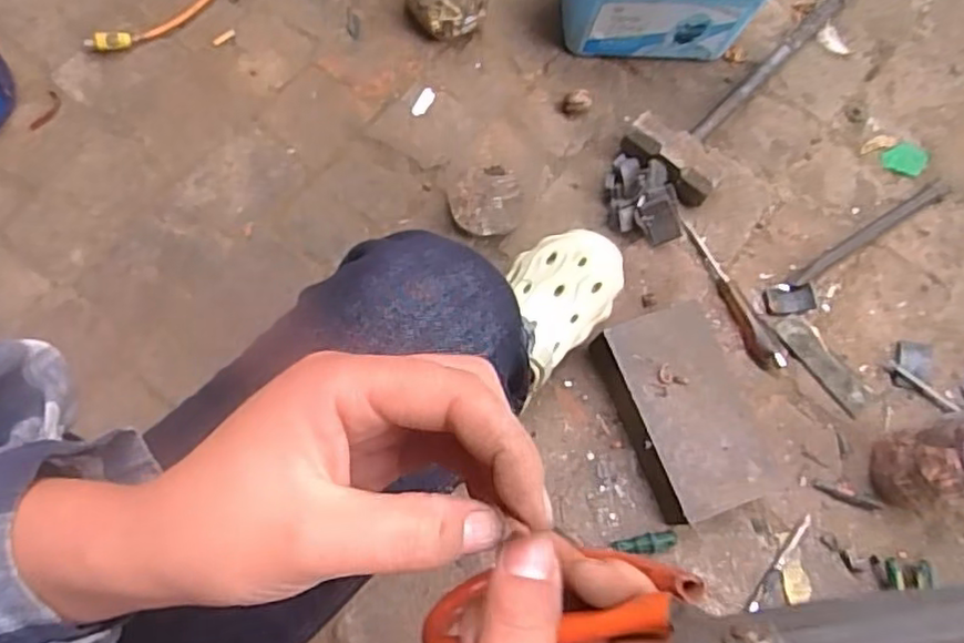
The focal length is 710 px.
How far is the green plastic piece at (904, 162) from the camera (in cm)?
87.6
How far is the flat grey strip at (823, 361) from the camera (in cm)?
80.2
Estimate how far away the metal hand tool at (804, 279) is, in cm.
83.2
